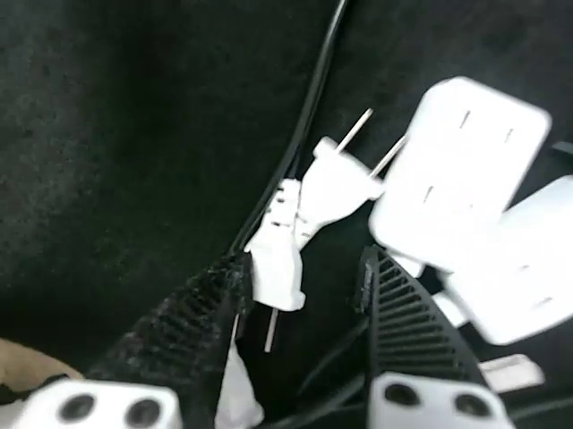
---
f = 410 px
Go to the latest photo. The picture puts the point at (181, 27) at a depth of 0.129 meters.
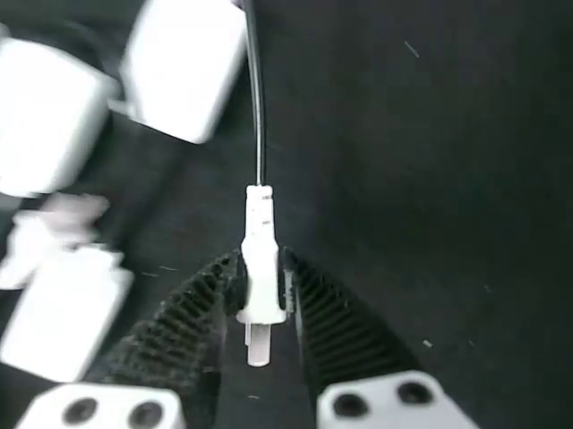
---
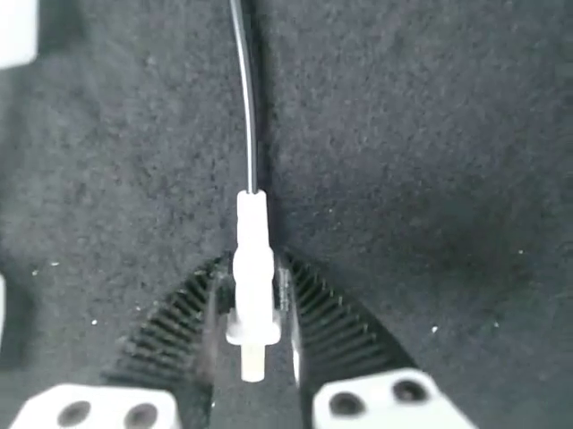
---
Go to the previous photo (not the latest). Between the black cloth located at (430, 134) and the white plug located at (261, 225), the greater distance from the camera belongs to the black cloth.
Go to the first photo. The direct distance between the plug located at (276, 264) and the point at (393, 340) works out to 0.046 meters.
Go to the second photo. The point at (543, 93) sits 0.165 meters from the camera.
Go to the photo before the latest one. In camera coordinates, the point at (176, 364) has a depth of 0.085 meters.
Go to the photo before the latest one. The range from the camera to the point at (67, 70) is 0.140 meters.
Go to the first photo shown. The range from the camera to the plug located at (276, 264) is 0.127 meters.
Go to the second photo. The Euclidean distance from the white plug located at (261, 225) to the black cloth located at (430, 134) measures 0.087 meters.
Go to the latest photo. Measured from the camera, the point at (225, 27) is 0.097 meters away.
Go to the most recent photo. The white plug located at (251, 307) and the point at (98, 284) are 0.050 meters apart.
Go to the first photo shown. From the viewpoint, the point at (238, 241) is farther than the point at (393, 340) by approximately 0.049 meters.
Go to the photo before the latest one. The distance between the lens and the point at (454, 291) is 0.182 meters.
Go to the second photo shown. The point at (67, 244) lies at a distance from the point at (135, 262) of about 0.027 meters.
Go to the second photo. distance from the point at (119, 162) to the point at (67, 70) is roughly 0.039 meters
